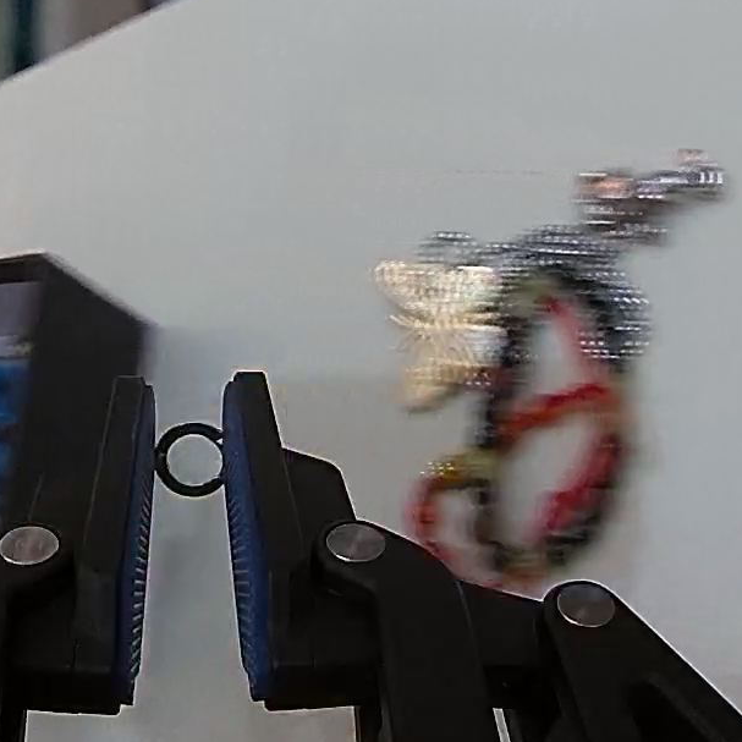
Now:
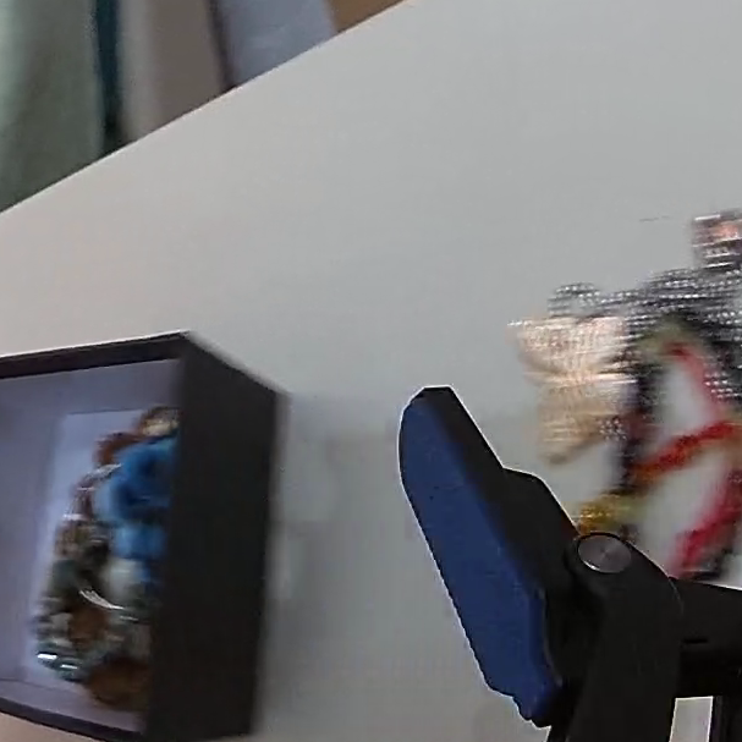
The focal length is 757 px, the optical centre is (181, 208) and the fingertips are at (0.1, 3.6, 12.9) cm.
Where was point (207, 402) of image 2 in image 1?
[60, 327]
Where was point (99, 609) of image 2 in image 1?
out of view
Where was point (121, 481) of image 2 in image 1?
out of view
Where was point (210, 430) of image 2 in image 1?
[62, 355]
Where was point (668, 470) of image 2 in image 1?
[535, 428]
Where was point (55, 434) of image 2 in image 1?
out of view
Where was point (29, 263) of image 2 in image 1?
out of view
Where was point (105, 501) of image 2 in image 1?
out of view
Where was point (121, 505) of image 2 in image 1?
out of view
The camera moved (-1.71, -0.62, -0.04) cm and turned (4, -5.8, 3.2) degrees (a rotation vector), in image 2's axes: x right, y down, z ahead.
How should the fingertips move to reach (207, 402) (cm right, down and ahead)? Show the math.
Same point in image 1: (60, 327)
Lens distortion: small
With the camera's turn undone = (60, 327) rotated by (-4, 5.8, -3.2) degrees = (145, 385)
Shift in x = 145 - 207 = -62 px
Pixels from centre = 145 - 181 = -36 px
Depth = (focal length · move right - pixels from centre · move ahead) / shift = (757 · (-1.71) - (-36) · (-0.04)) / (-62) = (-1294.47 - 1.44) / (-62) = -1295.91 / (-62) = 20.9 cm
Right of the camera ≈ 0.7 cm
Down from the camera ≈ 5.5 cm
Offset = (right, down, depth) - fingertips = (0.7, 5.5, 20.9) - (0.1, 3.6, 12.9) = (0.6, 1.9, 8.0) cm
Would the fingertips close on that exact spot? no
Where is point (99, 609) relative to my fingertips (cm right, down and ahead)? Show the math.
Same point in image 1: out of view, so can't triangulate
Depth by eye ≈ 21.2 cm
Right of the camera ≈ -2.6 cm
Down from the camera ≈ 12.5 cm
Offset = (right, down, depth) - fingertips = (-2.6, 12.5, 21.2) - (0.1, 3.6, 12.9) = (-2.7, 8.9, 8.3) cm
Would the fingertips close on that exact spot? no
